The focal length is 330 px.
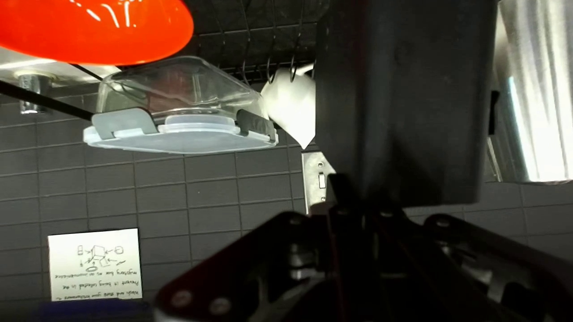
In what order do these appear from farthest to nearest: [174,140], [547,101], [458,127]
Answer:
[547,101]
[174,140]
[458,127]

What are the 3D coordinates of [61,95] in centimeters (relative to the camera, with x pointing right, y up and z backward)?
(-42.6, 12.4, -62.0)

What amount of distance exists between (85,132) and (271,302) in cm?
27.0

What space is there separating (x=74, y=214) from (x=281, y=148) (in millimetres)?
412

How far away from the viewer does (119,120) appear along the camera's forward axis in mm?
269

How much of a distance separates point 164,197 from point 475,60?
58.0cm

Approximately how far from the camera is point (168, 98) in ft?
0.914

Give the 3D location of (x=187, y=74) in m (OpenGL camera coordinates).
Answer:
(-0.088, 0.076, -0.289)

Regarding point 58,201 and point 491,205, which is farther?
point 58,201

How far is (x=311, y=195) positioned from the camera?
1.934ft

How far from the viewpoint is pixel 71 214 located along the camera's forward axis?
0.621m

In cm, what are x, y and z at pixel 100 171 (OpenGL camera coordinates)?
(-35.3, -1.9, -62.0)

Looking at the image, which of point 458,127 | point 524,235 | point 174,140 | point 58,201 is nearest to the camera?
point 458,127

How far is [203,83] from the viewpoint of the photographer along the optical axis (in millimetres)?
290

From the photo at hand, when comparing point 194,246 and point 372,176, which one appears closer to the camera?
point 372,176

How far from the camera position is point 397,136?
0.403 ft

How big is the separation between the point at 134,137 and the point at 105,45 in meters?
0.076

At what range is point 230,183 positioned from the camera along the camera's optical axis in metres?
0.601

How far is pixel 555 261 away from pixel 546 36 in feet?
1.299

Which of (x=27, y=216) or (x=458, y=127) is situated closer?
(x=458, y=127)

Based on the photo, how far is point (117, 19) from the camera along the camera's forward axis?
0.256 m

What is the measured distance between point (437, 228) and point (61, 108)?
32.7 cm

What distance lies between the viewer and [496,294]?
9.8 cm
